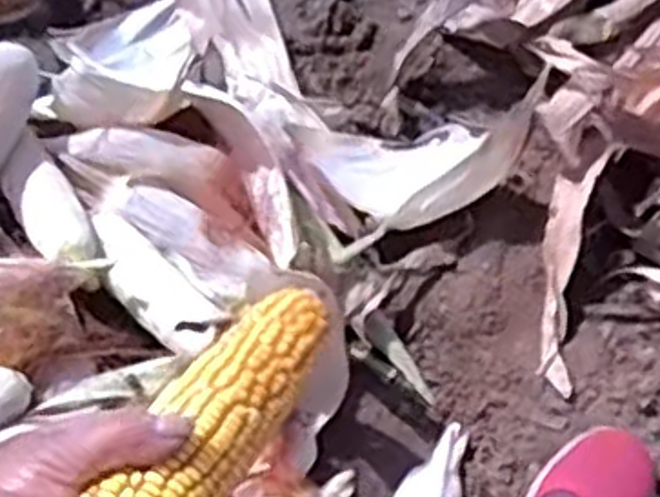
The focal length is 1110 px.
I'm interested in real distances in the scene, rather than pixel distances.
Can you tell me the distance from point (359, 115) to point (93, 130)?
26.8 cm

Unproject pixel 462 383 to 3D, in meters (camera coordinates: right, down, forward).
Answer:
(0.123, 0.126, 1.032)

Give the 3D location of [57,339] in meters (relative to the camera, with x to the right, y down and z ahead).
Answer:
(-0.226, 0.075, 0.901)

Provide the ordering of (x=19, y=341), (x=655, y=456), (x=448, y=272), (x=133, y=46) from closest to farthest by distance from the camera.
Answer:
(x=19, y=341) → (x=655, y=456) → (x=448, y=272) → (x=133, y=46)

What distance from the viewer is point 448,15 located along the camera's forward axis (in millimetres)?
1116

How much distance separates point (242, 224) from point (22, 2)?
1.210 feet

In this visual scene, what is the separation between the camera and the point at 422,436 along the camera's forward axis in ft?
3.365

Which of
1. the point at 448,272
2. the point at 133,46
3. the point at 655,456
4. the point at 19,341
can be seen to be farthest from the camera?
the point at 133,46

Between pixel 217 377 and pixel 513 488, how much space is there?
569 mm

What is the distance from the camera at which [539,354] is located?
1.019 m

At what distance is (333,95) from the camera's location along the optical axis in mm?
1175

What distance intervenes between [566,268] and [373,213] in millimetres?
189

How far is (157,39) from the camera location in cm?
120.4

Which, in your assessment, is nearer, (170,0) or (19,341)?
(19,341)

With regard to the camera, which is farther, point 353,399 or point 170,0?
point 170,0

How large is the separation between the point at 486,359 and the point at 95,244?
375mm

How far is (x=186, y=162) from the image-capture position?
3.517 feet

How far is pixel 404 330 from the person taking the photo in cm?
105.7

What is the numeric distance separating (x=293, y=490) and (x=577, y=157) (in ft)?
1.356

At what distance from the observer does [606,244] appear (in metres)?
1.050

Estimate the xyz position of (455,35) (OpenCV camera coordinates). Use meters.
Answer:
(0.131, -0.223, 1.208)

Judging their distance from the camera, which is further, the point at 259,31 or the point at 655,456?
the point at 259,31

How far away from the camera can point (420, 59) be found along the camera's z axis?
1.142m
